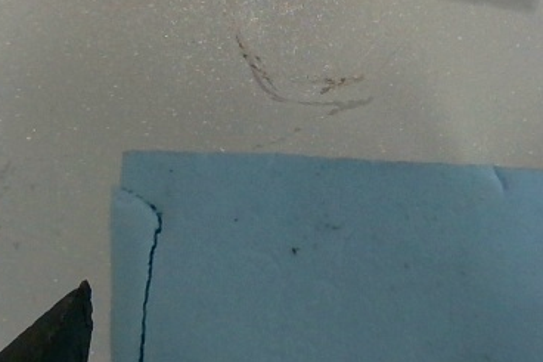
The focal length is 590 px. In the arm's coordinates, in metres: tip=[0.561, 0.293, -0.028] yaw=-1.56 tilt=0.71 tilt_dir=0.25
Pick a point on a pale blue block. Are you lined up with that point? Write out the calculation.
Pale blue block: pixel (351, 306)
Going straight down, the gripper lands at: (309, 295)
Gap right in the picture ~ 0.008 m
Gap up in the picture ~ 0.001 m
Picture right, in the arm's axes = (cos(yaw), sin(yaw)) = (cos(-1.56), sin(-1.56)) = (0.011, -1.000)
Picture up, in the arm's axes = (-sin(yaw), cos(yaw)) = (1.000, 0.011)
Move = gap right * picture right + gap up * picture up = 0.008 * (0.011, -1.000) + 0.001 * (1.000, 0.011) = (0.001, -0.008) m
New position = tip + move = (0.561, 0.293) + (0.001, -0.008) = (0.562, 0.285) m
Length of the move = sqrt(0.001**2 + (-0.008)**2) = 0.008 m
Lined up (within 0.02 m)? 0.008 < 0.02, so yes
